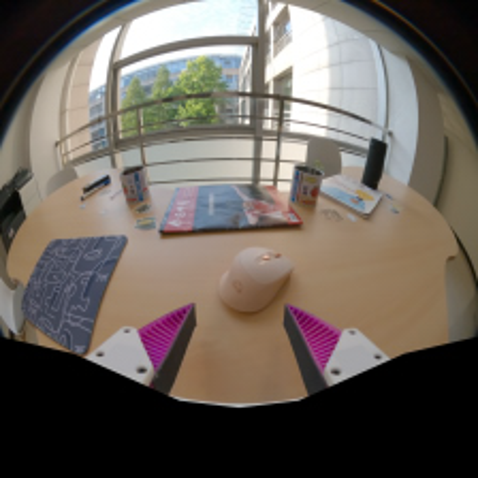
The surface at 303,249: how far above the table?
0.0 cm.
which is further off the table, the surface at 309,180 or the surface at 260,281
The surface at 309,180.
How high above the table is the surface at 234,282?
2.8 cm.
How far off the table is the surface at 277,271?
3.3 cm.
